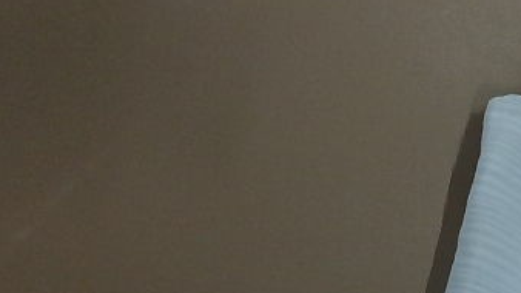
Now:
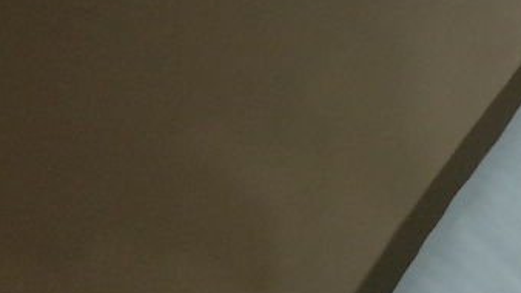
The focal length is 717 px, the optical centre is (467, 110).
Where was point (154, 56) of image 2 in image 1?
out of view
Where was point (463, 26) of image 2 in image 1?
out of view
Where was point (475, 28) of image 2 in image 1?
out of view
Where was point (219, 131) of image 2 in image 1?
out of view
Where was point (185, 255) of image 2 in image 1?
out of view
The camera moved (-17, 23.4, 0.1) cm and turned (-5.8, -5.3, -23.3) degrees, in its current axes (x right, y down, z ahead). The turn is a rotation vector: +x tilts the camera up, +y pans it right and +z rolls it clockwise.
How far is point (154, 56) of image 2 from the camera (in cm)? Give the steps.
Same point in image 1: out of view, so can't triangulate
Depth ≈ 19.8 cm
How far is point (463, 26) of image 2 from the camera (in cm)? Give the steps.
Same point in image 1: out of view, so can't triangulate
Depth ≈ 24.1 cm
